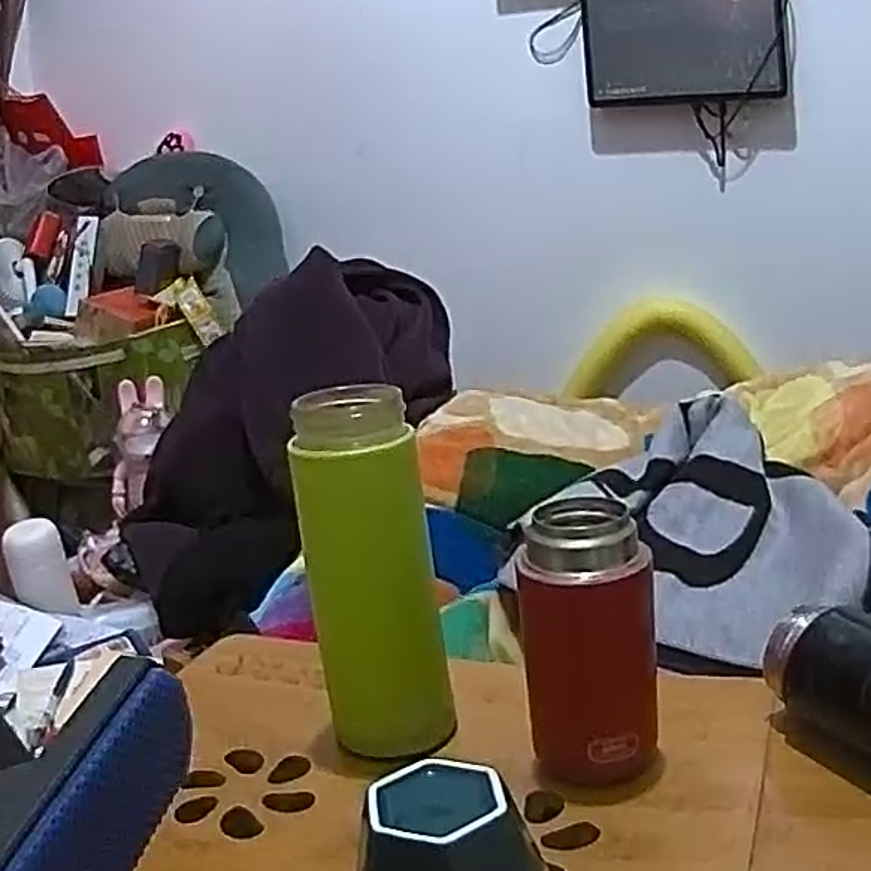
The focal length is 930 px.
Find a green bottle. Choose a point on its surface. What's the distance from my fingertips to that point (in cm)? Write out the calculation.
Where the fingertips would meet: pixel (575, 668), depth ≈ 12.9 cm
Green bottle: pixel (351, 441), depth ≈ 40.6 cm
Ahead = object depth - fingertip depth = 40.6 - 12.9 = 27.7 cm
Right of the fingertips ≈ -9.8 cm
Down from the fingertips ≈ -2.4 cm
Straight-line distance = sqrt(ahead^2 + right^2 + down^2) = sqrt(27.7^2 + (-9.8)^2 + (-2.4)^2) = 29.5 cm
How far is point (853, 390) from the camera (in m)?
1.125
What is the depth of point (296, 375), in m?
1.155
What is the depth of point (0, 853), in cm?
7.2
